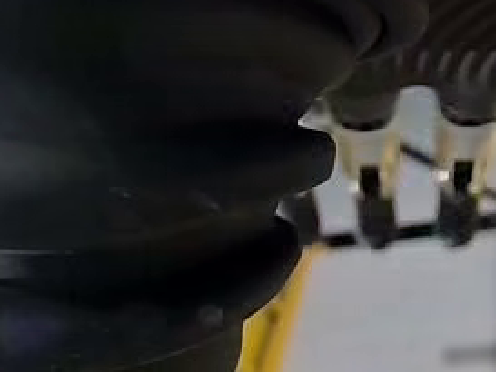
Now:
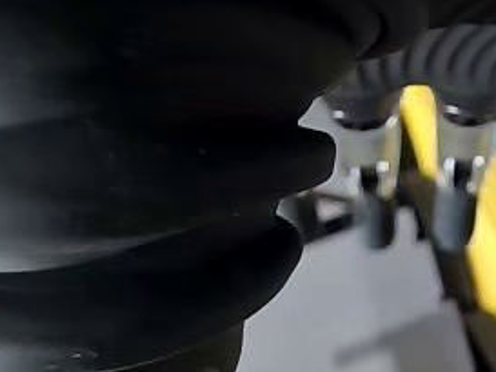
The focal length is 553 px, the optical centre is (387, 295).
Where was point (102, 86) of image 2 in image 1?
on the gripper
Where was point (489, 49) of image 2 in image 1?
on the gripper
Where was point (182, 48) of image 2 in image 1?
on the gripper
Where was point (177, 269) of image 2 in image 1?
on the gripper
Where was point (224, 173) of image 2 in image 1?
on the gripper
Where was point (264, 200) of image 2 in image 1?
on the gripper
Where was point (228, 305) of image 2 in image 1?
on the gripper
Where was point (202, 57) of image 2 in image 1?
on the gripper
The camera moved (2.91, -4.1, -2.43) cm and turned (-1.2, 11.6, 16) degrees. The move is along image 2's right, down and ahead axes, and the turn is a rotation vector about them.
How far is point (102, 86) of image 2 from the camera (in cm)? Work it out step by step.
Match in image 1: it moves with the camera, so can't triangulate
Depth ≈ 4.5 cm
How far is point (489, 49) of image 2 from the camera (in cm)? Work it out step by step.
Match in image 1: it moves with the camera, so can't triangulate
Depth ≈ 8.5 cm
